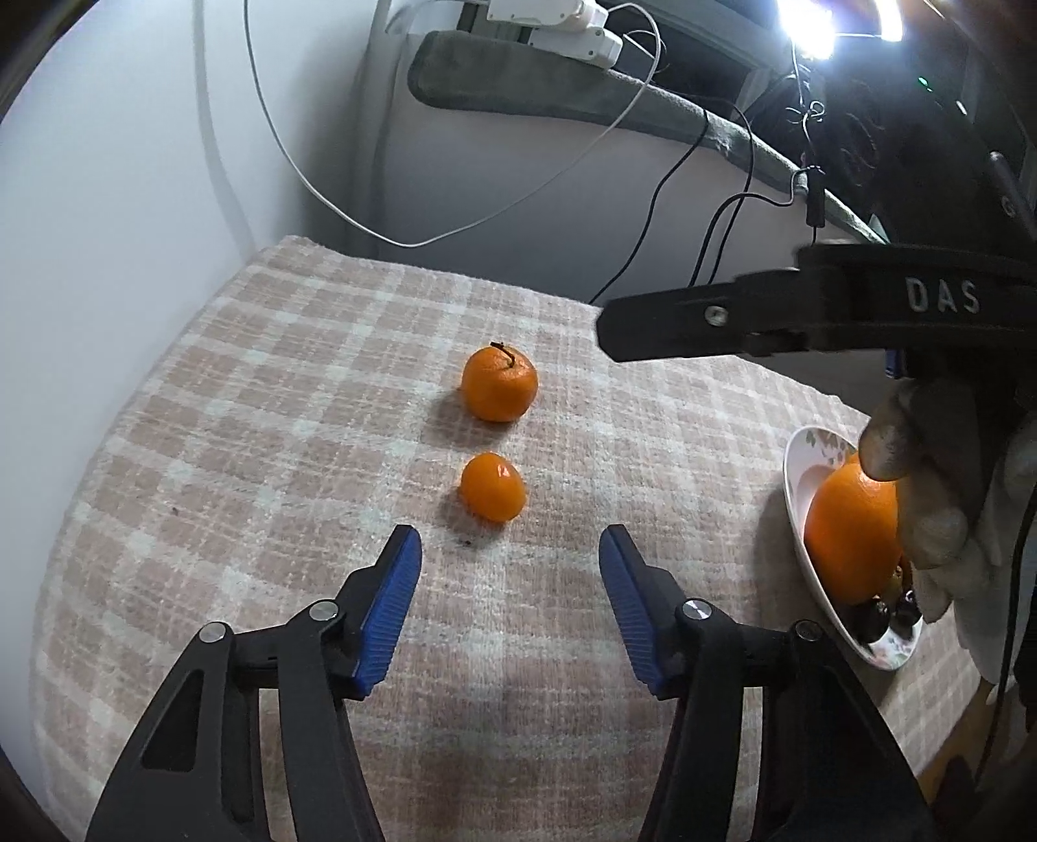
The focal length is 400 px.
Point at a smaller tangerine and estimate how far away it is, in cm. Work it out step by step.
Position in the image: (491, 489)
Endpoints: (471, 460), (514, 517)
Apparent size = √((514 − 471)² + (517 − 460)²) = 71 px
True size ≈ 2.8 cm
Depth = focal length × true size / apparent size = 400 × 2.8 / 71 = 15.8 cm
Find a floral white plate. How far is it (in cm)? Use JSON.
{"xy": [815, 451], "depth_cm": 21.6}
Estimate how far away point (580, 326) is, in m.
0.264
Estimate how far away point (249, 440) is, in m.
0.151
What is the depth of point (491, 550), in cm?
15.2
